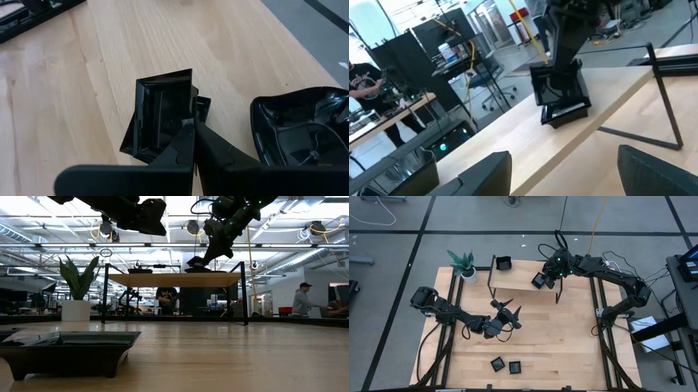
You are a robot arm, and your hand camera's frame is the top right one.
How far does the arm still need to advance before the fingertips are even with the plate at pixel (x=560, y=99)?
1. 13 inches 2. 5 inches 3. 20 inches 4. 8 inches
4
